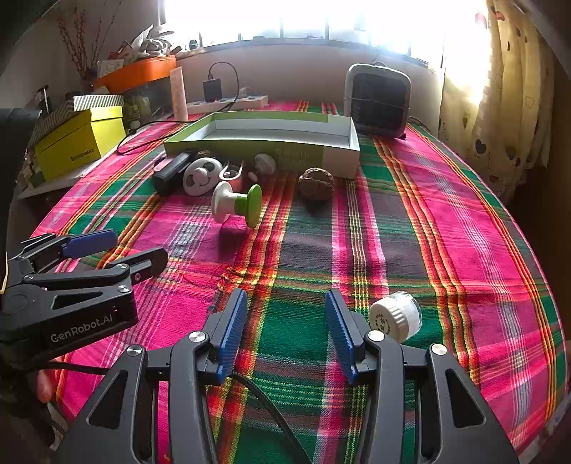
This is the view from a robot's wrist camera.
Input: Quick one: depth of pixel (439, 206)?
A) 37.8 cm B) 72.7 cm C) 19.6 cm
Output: C
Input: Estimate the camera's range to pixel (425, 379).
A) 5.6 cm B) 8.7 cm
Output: A
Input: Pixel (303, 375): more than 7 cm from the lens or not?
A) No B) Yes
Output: B
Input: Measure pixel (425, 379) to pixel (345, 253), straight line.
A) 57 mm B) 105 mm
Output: B
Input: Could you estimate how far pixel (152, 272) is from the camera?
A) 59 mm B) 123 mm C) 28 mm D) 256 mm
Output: B
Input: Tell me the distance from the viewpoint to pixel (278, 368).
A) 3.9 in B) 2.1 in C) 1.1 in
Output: A
